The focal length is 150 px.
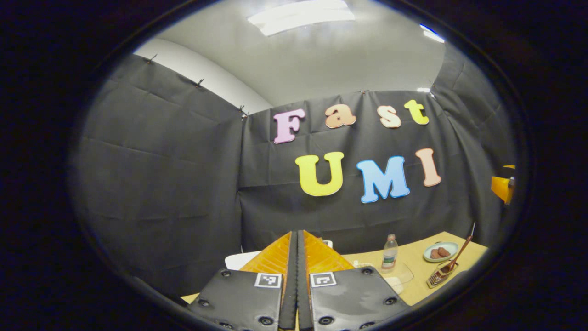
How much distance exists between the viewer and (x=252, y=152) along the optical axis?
126.4 centimetres

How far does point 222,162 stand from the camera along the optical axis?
1104 mm

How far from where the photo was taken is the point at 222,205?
3.270 feet

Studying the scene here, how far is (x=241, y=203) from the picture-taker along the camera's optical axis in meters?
1.139

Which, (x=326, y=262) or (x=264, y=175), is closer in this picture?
(x=326, y=262)

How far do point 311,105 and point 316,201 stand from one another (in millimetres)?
912

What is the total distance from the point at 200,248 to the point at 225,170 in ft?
2.395

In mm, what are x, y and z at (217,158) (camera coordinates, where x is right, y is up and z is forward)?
(-618, 79, 1064)

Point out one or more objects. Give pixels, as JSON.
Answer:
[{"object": "small bottle", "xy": [389, 251]}, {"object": "table", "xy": [418, 262]}, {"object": "wooden spoon", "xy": [459, 253]}, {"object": "plate", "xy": [440, 251]}, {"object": "clear container", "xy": [397, 275]}, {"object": "holder", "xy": [439, 276]}]

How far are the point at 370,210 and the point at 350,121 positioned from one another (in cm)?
74.3

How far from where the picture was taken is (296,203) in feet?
3.224

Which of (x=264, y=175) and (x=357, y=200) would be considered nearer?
(x=357, y=200)

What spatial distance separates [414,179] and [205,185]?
1439 millimetres

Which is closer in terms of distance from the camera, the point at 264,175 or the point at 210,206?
the point at 210,206

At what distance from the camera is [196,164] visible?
0.865 metres

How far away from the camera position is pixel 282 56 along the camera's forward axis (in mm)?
1690

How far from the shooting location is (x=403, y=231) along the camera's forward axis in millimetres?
648

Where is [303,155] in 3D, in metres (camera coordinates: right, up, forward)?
(0.062, 0.100, 1.076)
